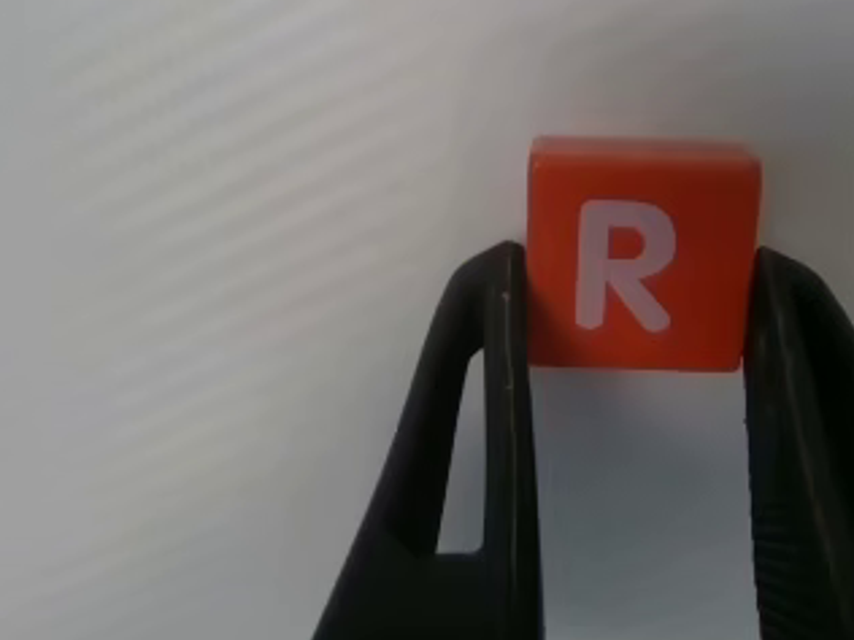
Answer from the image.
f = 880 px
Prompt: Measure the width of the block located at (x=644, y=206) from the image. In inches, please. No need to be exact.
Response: Probably around 1 in.

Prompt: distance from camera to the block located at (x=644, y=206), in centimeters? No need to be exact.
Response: Roughly 11 cm from the viewpoint.

